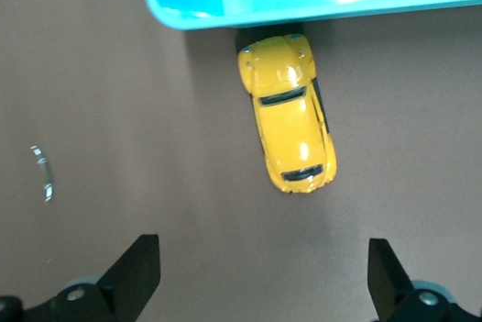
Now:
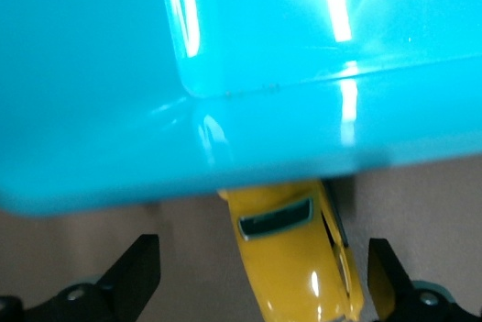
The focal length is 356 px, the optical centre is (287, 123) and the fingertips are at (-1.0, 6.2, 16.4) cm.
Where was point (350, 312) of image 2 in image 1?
[326, 167]
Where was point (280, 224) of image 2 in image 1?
[285, 98]
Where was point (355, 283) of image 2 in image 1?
[330, 145]
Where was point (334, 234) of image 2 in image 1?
[319, 114]
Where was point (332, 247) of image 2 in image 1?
[317, 121]
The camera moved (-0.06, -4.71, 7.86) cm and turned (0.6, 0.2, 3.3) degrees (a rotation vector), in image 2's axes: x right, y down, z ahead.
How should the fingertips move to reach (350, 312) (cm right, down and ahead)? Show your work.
In image 1: (326, 167)
Lens distortion: small
Without the rotation = (326, 167) rotated by (-0.6, -0.2, -3.3) degrees = (327, 168)
Parallax in y = 168 - 312 = -144 px
Pixels from centre = 168 - 123 = 45 px
Depth = (focal length × move down - pixels from centre × move ahead) / parallax = (356 × (-4.71) - 45 × 7.86) / (-144) = (-1676.76 - 353.7) / (-144) = -2030.46 / (-144) = 14.1 cm
Right of the camera = (x - centre x) × depth / focal length = (350 - 287) × 14.1 / 356 = 2.5 cm
Down from the camera = (y - centre y) × depth / focal length = (312 - 123) × 14.1 / 356 = 7.5 cm
Offset = (right, down, depth) - fingertips = (2.5, 7.5, 14.1) - (-1.0, 6.2, 16.4) = (3.5, 1.3, -2.3) cm
Would the fingertips close on that exact spot? maybe
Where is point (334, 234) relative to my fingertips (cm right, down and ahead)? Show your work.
In image 1: (319, 114)
Lens distortion: small
Without the rotation = (319, 114) rotated by (-0.6, -0.2, -3.3) degrees = (317, 116)
Parallax in y = 116 - 234 = -118 px
Pixels from centre = 116 - 123 = -7 px
Depth = (focal length × move down - pixels from centre × move ahead) / parallax = (356 × (-4.71) - (-7) × 7.86) / (-118) = (-1676.76 - (-55.02)) / (-118) = -1621.74 / (-118) = 13.7 cm
Right of the camera = (x - centre x) × depth / focal length = (334 - 287) × 13.7 / 356 = 1.8 cm
Down from the camera = (y - centre y) × depth / focal length = (234 - 123) × 13.7 / 356 = 4.3 cm
Offset = (right, down, depth) - fingertips = (1.8, 4.3, 13.7) - (-1.0, 6.2, 16.4) = (2.8, -1.9, -2.7) cm
Would the fingertips close on that exact spot? no
